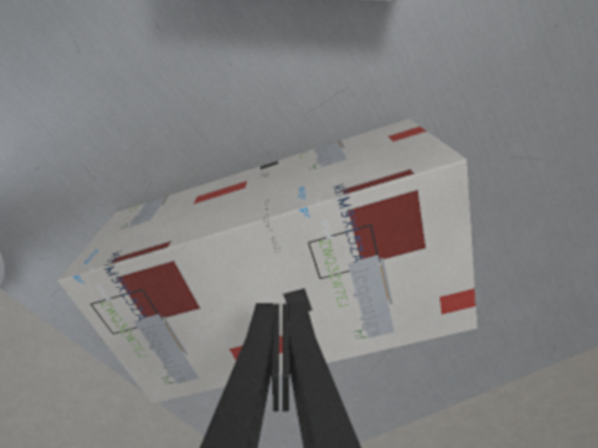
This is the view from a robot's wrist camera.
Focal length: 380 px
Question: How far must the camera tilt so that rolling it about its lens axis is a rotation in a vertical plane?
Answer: 63 degrees

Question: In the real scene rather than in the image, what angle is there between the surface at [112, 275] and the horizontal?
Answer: 1 degree

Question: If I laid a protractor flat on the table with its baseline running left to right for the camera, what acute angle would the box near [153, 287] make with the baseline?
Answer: 16 degrees

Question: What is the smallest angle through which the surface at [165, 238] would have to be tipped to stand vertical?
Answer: 0 degrees

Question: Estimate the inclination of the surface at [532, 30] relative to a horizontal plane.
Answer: 0 degrees

